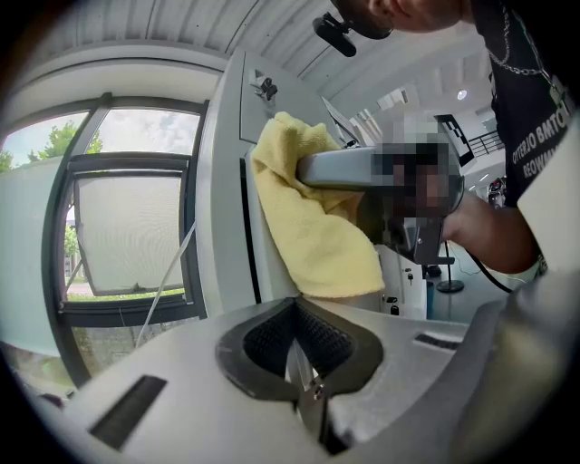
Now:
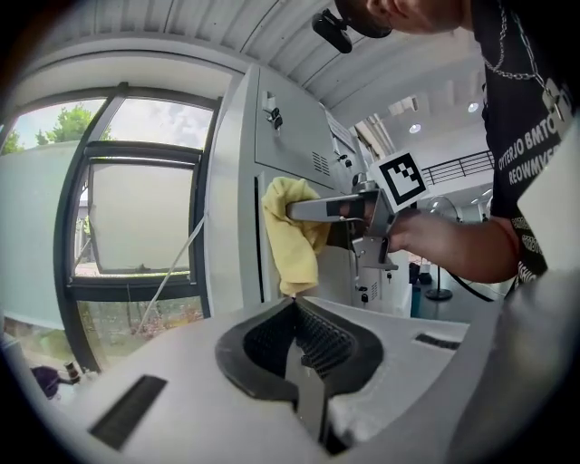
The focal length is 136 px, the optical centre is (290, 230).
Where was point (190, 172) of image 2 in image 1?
[178, 180]
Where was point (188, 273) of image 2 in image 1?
[183, 291]
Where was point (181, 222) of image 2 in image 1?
[172, 235]
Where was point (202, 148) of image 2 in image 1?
[190, 153]
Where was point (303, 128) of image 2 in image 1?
[302, 108]
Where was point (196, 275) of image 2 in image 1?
[192, 293]
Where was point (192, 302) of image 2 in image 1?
[191, 322]
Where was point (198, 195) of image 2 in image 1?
[187, 204]
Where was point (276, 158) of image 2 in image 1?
hidden
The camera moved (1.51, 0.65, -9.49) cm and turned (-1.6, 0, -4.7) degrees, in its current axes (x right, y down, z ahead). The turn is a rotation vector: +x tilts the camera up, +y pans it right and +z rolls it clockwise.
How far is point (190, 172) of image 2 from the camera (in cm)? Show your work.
Same point in image 1: (178, 180)
Lens distortion: too large to triangulate
Depth by eye ≈ 80.7 cm
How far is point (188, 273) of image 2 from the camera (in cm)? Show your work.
Same point in image 1: (183, 291)
Lens distortion: too large to triangulate
Depth by eye ≈ 68.1 cm
